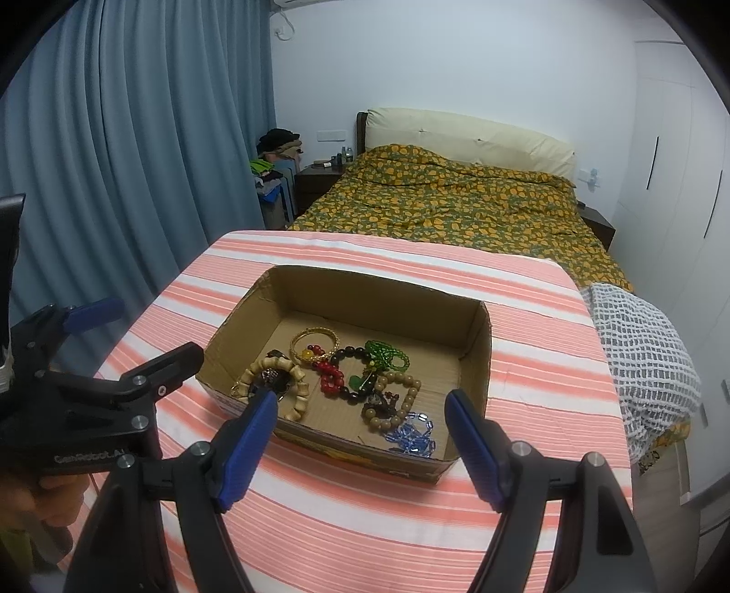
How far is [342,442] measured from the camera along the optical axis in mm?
216

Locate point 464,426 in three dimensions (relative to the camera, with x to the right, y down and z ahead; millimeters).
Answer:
(40, 42, 96)

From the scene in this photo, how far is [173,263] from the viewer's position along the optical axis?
1351 millimetres

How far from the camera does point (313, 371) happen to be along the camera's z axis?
0.358 meters

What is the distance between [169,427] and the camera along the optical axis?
0.961 feet

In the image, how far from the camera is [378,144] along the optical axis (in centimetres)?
182.1

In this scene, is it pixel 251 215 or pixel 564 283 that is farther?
pixel 251 215

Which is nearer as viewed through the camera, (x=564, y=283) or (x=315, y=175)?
(x=564, y=283)

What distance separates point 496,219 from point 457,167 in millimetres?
596

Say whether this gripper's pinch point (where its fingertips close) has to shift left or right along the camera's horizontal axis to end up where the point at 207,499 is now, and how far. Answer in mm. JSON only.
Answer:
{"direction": "left", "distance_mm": 42}

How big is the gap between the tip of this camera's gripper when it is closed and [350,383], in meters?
0.217

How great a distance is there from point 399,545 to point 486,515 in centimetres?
9.5

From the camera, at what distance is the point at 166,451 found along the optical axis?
0.268 meters

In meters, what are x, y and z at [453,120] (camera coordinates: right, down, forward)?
(0.687, -1.416, 1.583)

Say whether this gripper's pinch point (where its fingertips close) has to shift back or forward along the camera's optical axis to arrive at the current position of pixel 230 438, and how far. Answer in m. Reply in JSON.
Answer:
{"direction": "back", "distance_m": 0.048}

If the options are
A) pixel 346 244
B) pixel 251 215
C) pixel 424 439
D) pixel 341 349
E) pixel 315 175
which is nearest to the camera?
pixel 424 439

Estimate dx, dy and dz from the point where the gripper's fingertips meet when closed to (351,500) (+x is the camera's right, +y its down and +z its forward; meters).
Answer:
(-0.009, 0.153, 0.113)

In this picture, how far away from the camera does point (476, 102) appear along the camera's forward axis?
4.907ft

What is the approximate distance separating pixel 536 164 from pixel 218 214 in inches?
89.58

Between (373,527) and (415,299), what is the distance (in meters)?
0.267

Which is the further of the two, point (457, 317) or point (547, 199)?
point (547, 199)

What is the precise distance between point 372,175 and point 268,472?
1.855m

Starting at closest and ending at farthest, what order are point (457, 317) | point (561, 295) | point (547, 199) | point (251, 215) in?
point (457, 317) < point (561, 295) < point (547, 199) < point (251, 215)

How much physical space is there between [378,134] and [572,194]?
1.545 m

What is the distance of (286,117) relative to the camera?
2.005 metres

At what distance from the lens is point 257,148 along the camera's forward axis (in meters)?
1.959

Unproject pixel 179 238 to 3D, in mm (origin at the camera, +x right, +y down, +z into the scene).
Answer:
(-1060, -455, 1373)
